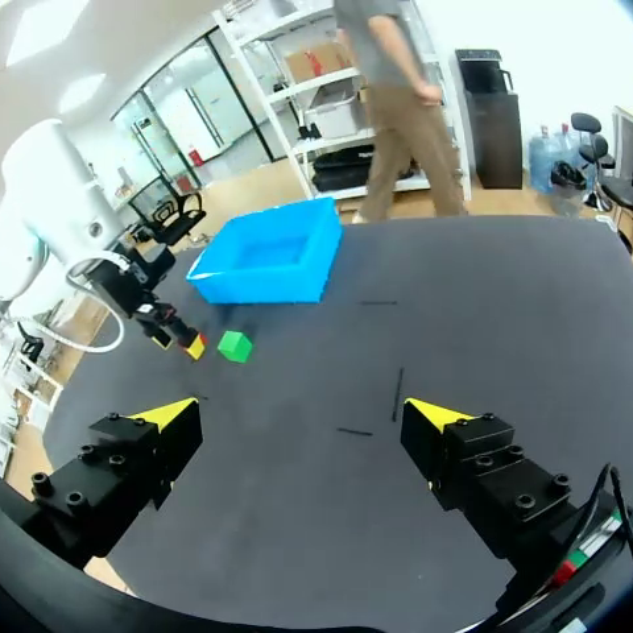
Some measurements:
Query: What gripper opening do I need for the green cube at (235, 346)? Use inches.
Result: The green cube at (235, 346): about 2 inches.
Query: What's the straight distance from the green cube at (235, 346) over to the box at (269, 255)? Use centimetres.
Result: Close to 22 centimetres.
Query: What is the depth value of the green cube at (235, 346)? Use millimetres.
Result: Estimated at 353 millimetres.
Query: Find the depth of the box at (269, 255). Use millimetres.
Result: It's roughly 510 millimetres from the lens.
